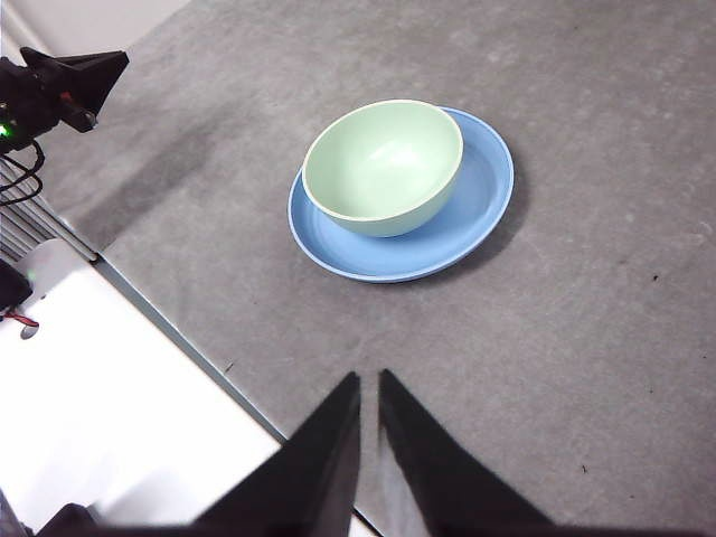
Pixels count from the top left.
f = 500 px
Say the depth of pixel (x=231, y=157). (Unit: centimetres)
Approx. 55.2 centimetres

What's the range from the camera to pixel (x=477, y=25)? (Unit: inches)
Approx. 22.6 inches

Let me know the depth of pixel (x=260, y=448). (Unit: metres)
Approx. 0.363 metres

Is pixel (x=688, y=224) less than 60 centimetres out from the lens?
Yes

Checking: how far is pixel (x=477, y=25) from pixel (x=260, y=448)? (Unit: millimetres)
Approx. 498 millimetres

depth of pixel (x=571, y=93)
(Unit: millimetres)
Approx. 480 millimetres

